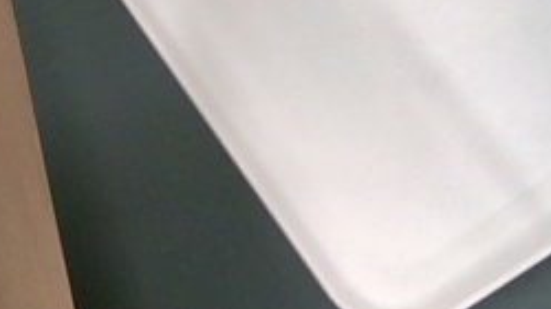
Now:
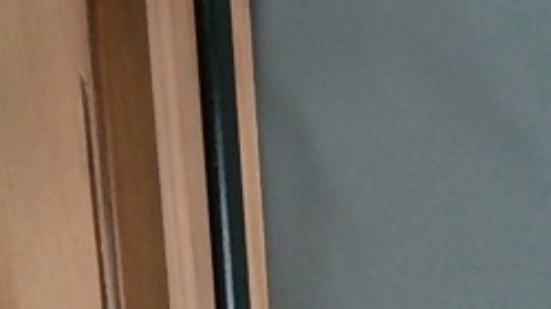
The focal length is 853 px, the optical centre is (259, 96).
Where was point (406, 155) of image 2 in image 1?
out of view
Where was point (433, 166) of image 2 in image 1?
out of view
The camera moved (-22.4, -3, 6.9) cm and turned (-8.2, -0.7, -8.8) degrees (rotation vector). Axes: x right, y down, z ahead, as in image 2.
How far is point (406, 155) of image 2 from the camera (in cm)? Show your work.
Match in image 1: out of view, so can't triangulate
Depth by eye ≈ 35.8 cm
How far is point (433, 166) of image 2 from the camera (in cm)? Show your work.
Match in image 1: out of view, so can't triangulate
Depth by eye ≈ 35.5 cm
